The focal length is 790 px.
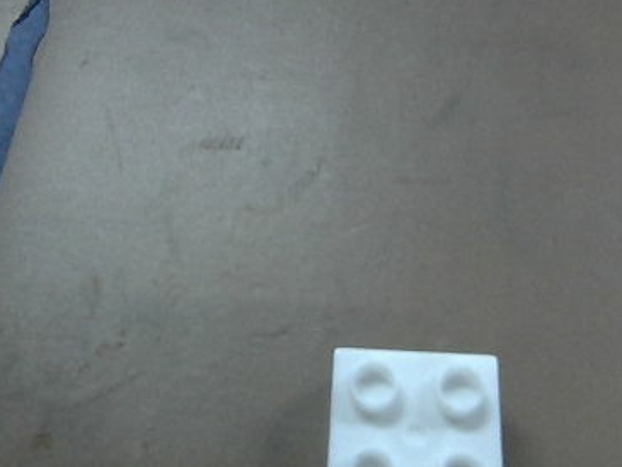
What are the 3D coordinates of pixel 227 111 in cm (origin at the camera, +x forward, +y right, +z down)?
(20.4, -2.2, -3.2)

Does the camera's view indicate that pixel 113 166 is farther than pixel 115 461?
Yes

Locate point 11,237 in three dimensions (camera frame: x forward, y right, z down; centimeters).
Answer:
(19.1, -7.2, 0.1)

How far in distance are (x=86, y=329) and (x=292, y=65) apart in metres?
0.086

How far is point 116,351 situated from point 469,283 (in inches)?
3.19

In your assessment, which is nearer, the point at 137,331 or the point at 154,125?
the point at 137,331

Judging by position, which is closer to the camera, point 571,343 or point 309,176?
point 571,343

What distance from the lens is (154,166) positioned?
19.8 centimetres

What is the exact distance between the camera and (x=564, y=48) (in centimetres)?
20.9

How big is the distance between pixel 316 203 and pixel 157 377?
0.179 feet

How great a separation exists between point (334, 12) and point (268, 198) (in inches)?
2.36

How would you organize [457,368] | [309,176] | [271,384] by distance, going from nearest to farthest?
1. [457,368]
2. [271,384]
3. [309,176]

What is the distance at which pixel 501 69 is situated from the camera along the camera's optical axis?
206 millimetres

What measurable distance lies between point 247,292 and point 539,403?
0.069m

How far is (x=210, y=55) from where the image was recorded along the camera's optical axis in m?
0.212

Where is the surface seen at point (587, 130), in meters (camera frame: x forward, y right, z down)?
(0.198, 0.069, -0.026)

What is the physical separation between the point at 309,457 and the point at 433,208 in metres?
0.065

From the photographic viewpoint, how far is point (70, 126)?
204 millimetres

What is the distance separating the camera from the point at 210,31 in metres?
0.215

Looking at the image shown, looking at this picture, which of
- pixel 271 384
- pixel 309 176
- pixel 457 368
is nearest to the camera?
pixel 457 368

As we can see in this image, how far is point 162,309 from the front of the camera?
0.597ft

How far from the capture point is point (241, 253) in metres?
0.187

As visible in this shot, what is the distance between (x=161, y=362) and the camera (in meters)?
0.177
